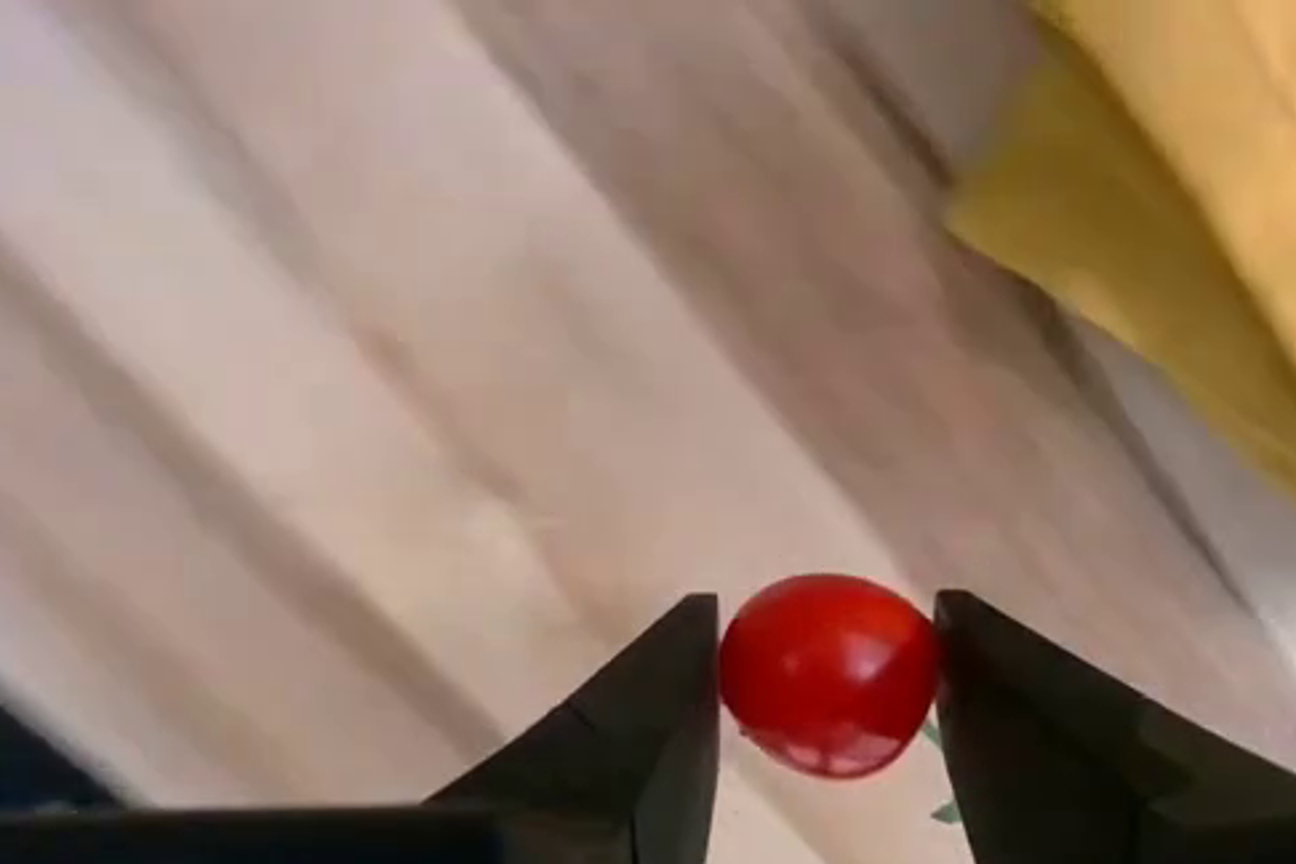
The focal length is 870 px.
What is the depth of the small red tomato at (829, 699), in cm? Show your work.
True span ≈ 2.4 cm
Edges: (829, 574), (829, 780)
Apparent span = 780 - 574 = 206 px
Depth = focal length · true span / apparent span = 870 · 2.4 / 206 = 10.1 cm
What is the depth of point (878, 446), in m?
0.14
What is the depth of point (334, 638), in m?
0.17
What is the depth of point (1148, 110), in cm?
9.7
